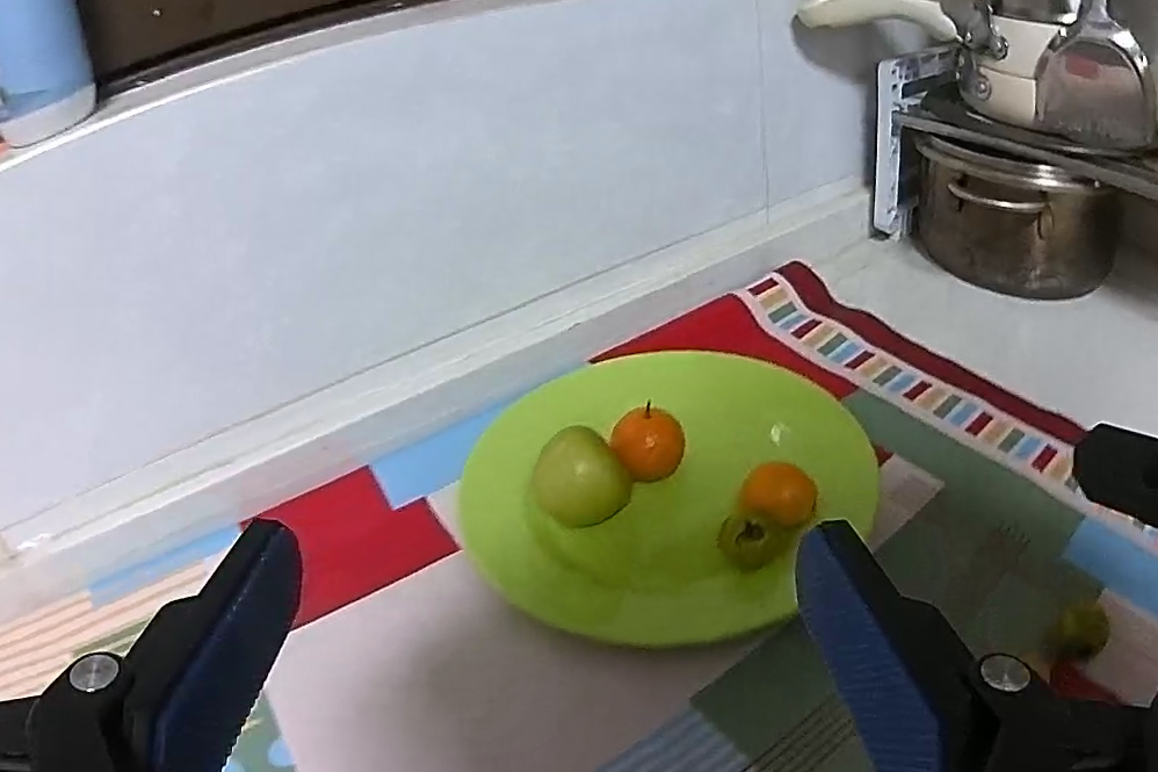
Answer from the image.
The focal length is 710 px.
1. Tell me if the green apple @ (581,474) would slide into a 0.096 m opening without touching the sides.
yep
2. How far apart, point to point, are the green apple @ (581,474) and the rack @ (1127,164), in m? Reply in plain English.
The estimated distance from the rack @ (1127,164) to the green apple @ (581,474) is 0.452 m.
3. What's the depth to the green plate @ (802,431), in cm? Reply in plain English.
The range from the camera to the green plate @ (802,431) is 38.3 cm.
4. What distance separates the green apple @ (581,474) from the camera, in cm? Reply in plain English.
The camera sees the green apple @ (581,474) at a depth of 34.2 cm.
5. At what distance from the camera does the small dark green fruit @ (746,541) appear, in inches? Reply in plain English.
In this image, the depth of the small dark green fruit @ (746,541) is roughly 12.1 in.
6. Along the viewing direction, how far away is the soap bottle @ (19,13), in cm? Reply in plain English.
In this image, the depth of the soap bottle @ (19,13) is roughly 24.3 cm.
